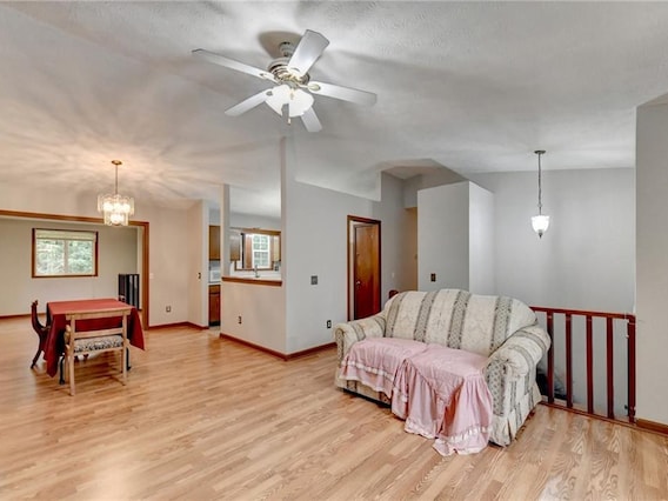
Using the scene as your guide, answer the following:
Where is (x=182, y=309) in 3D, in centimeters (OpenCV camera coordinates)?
(-295, 116, 665)

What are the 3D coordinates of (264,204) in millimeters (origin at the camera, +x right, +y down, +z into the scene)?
(-1425, -950, 6914)

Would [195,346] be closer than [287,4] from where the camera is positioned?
No

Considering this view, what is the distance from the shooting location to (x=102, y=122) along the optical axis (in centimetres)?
323

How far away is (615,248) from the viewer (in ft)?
14.2

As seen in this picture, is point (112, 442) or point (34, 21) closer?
point (34, 21)

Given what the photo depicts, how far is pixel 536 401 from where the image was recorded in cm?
282

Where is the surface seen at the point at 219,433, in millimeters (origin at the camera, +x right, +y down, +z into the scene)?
(-850, 1358, 2520)

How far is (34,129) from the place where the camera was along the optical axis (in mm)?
3333

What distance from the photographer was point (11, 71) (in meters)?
2.41

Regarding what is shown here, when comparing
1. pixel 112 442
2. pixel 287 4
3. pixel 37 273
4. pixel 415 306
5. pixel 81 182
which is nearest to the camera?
pixel 287 4

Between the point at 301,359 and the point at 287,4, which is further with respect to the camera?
the point at 301,359

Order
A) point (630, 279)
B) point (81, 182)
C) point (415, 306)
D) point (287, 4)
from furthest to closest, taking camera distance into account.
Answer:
point (81, 182)
point (630, 279)
point (415, 306)
point (287, 4)

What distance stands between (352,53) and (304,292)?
295 centimetres

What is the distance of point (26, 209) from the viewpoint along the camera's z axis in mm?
5117

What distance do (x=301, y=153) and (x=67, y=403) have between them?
3602mm

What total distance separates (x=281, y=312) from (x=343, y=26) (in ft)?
10.6

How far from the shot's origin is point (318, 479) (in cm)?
200

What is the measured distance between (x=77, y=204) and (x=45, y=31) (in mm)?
4337

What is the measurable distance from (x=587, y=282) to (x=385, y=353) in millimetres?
3377

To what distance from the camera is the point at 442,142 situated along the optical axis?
3.77 meters

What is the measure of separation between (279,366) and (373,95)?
3.17 metres

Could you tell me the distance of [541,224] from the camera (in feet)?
13.3
